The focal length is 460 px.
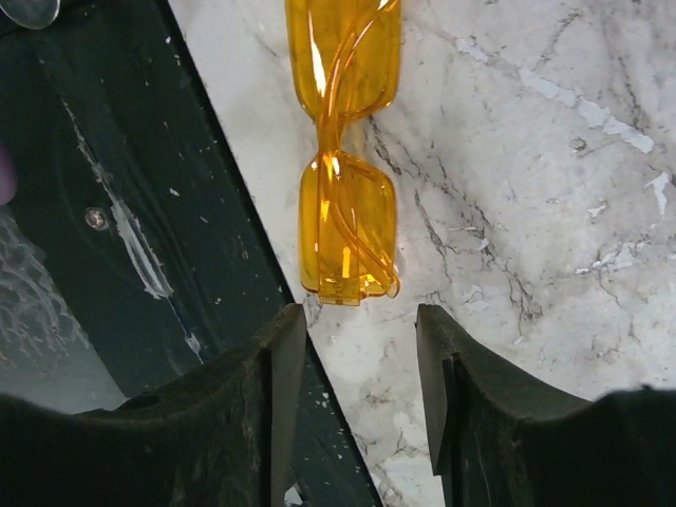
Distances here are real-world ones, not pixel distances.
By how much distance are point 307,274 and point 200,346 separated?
0.084m

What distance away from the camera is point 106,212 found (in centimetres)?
24.0

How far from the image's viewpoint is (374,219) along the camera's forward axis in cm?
21.0

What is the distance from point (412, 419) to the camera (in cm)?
25.4

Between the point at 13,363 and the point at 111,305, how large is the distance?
0.088 metres

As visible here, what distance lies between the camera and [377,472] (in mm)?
275

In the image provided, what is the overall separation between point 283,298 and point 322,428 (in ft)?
0.286

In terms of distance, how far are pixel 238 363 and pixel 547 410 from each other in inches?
2.36

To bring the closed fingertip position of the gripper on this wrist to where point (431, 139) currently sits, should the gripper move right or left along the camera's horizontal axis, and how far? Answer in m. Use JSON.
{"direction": "right", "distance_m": 0.032}

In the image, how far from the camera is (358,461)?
0.277 meters

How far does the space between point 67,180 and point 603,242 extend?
257 millimetres

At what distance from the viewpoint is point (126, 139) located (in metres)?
0.225

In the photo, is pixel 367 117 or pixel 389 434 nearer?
pixel 367 117

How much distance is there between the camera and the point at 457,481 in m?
0.084

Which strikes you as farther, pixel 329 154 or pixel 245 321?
pixel 245 321

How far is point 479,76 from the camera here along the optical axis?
0.592 feet

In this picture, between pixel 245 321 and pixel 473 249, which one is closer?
pixel 473 249

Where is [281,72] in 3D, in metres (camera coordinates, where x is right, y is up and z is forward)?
(-0.024, 0.077, 0.198)

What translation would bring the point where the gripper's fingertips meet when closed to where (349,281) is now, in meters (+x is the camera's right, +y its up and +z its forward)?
(-0.002, 0.006, 0.065)

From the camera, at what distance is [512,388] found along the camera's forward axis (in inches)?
3.02

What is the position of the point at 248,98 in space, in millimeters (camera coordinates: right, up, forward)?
(-39, 68, 205)

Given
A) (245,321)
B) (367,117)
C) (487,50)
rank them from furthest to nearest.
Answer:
1. (245,321)
2. (367,117)
3. (487,50)

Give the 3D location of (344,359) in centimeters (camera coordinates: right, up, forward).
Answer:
(0.4, -5.7, 24.8)

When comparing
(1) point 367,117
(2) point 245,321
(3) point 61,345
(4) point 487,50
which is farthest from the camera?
(3) point 61,345

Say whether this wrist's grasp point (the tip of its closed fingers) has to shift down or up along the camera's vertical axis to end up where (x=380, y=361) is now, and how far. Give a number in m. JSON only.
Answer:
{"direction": "down", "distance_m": 0.039}

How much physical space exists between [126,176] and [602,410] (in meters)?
0.238

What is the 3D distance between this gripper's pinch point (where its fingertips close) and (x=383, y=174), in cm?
7.8
